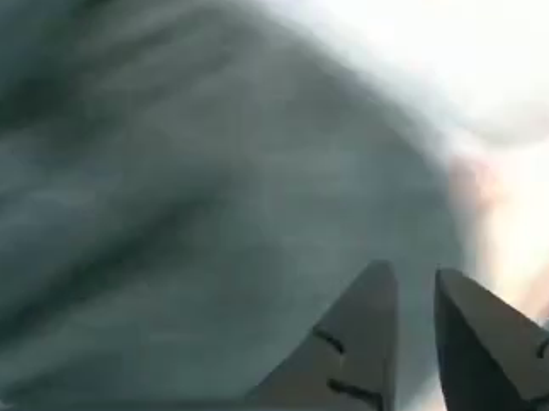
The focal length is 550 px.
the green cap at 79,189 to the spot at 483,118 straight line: 14.6 cm
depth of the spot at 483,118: 20.3 cm
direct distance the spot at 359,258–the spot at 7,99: 13.1 cm
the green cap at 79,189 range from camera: 18.8 cm
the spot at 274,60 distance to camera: 18.0 cm
